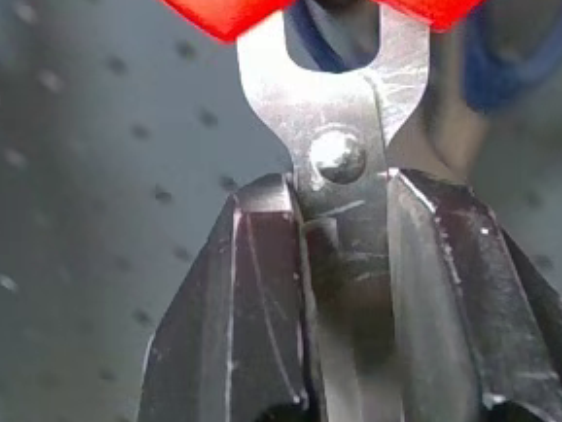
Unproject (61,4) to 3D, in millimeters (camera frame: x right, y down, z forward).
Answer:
(-76, -71, 257)

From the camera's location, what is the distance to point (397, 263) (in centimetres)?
9.4

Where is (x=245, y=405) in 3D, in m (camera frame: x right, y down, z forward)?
(-0.003, 0.015, 0.062)

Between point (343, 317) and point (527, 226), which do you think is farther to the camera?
point (527, 226)

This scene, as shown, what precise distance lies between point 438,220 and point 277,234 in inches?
0.69

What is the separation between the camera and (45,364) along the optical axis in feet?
1.11

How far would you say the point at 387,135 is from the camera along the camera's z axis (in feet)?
0.32

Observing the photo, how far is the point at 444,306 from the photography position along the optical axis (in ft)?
0.24

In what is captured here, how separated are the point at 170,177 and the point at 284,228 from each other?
0.20m

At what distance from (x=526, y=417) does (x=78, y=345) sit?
0.29m

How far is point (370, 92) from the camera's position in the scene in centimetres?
9.8

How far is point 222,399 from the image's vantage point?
0.06 meters

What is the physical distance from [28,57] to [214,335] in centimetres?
22.3

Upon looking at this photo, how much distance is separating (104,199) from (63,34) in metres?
0.07

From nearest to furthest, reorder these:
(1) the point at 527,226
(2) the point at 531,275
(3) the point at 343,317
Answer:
(2) the point at 531,275 → (3) the point at 343,317 → (1) the point at 527,226

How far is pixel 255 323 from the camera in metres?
0.07

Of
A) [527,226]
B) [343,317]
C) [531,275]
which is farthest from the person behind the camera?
[527,226]

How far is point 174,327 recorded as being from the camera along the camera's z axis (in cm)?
7.6

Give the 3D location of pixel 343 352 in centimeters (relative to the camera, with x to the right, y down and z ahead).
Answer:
(0.8, 1.8, 10.1)

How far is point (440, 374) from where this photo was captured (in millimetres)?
74

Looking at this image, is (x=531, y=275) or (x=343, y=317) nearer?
(x=531, y=275)
